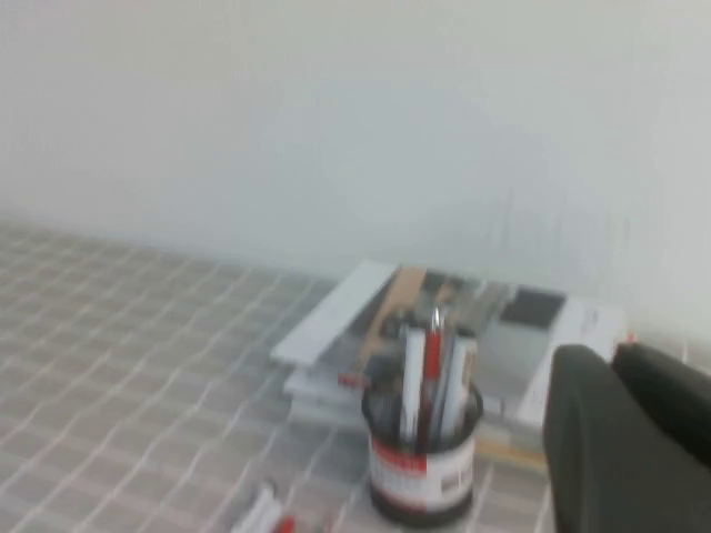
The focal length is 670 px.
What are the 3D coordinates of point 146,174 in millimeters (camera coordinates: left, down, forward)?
(265, -131, 892)

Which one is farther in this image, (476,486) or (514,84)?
(514,84)

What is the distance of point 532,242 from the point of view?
2.351ft

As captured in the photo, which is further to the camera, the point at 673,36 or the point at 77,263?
the point at 77,263

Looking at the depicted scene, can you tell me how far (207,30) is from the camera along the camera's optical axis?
2.469ft

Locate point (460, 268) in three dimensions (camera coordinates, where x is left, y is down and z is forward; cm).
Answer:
(-13.0, -0.7, 76.6)

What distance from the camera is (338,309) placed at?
26.92 inches

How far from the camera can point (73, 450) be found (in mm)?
607

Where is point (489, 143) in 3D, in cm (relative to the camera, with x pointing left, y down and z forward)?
(-14.5, -13.3, 68.4)

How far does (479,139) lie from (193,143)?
14.08 inches

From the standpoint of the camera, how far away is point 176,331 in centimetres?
76.3

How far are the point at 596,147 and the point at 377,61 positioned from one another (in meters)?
0.233

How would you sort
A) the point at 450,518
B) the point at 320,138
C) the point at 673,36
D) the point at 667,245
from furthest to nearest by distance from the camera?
the point at 320,138 → the point at 667,245 → the point at 673,36 → the point at 450,518

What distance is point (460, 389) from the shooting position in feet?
1.590

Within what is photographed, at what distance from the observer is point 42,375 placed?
707 mm

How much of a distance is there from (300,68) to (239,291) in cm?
27.8

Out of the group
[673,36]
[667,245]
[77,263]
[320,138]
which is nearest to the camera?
[673,36]

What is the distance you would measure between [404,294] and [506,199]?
14.7 centimetres

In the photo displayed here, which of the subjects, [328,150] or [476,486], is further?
[328,150]

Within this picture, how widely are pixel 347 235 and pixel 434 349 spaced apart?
34.2cm

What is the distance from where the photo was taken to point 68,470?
1.925 feet

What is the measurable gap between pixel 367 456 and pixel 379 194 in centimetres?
31.2

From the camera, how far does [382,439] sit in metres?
0.490
